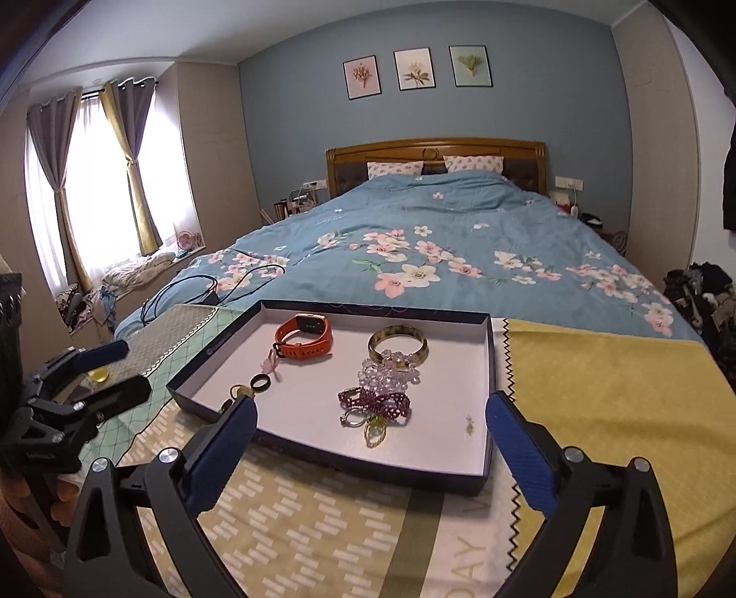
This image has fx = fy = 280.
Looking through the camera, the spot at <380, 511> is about 15.4 cm away.
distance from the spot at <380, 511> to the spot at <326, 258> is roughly 60.8 cm
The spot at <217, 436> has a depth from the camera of 7.7 cm.
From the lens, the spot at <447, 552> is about 12.1 cm away.
